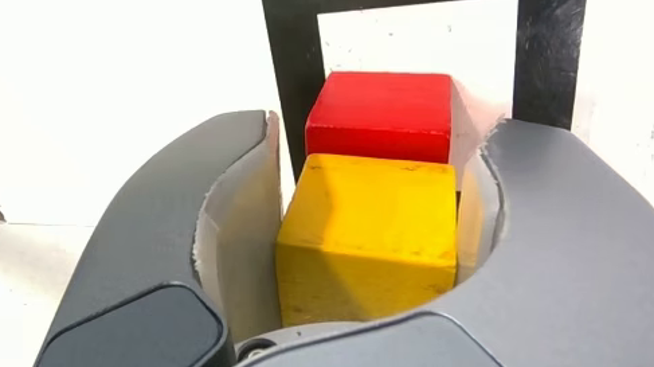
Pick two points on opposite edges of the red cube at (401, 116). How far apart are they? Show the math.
True span: about 3.9 cm
Edge pixels: (310, 113), (451, 118)
Span in pixels = sqrt((451 - 310)^2 + (118 - 113)^2) = 141 px
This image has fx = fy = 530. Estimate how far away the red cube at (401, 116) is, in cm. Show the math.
Depth = focal length * true span / span in pixels = 530 * 3.9 / 141 = 14.7 cm
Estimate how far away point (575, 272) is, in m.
0.07
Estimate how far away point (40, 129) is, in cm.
23.2
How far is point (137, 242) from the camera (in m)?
0.08
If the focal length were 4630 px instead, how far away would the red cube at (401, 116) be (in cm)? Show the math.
Depth = focal length * true span / span in pixels = 4630 * 3.9 / 141 = 128.1 cm
